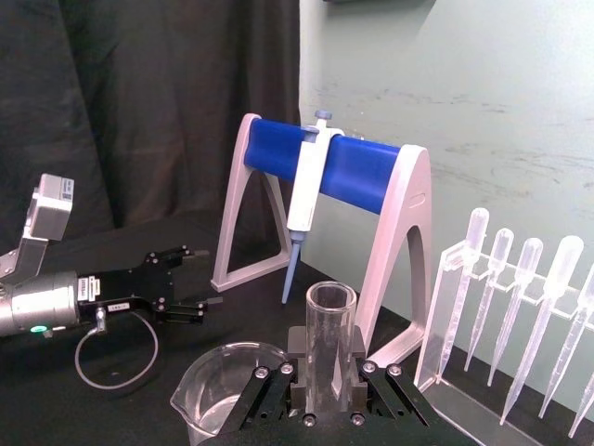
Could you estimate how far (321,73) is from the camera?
2.977ft

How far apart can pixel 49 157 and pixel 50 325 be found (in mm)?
434

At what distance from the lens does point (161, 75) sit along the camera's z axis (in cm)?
75.6

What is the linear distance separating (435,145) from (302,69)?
416 mm

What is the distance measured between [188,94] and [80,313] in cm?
56.9

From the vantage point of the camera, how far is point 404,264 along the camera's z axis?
91.1 cm

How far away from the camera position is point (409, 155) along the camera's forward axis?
1.126 ft

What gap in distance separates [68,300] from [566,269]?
44.8 cm

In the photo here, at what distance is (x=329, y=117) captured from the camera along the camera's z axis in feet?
1.320

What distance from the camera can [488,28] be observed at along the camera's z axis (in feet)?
2.008

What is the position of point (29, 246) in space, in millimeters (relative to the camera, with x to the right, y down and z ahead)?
(-228, 20, 309)

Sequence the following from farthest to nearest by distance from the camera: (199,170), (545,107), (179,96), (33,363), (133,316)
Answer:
(199,170) > (179,96) > (545,107) > (133,316) > (33,363)

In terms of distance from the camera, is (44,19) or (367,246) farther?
(367,246)

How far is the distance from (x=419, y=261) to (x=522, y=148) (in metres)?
0.365

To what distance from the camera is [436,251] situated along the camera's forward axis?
2.711 ft

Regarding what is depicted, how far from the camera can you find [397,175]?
1.141ft

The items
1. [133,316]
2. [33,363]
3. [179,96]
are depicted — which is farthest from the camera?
[179,96]

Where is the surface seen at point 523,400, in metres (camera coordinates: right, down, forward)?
(0.253, 0.197, 0.403)

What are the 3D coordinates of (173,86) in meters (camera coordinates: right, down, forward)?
(-0.264, -0.293, 0.779)

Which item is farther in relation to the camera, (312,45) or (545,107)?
(312,45)

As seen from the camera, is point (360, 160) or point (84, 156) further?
point (84, 156)

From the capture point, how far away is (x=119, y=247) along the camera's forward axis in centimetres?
73.1

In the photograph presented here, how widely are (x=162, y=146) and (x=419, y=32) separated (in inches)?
22.86
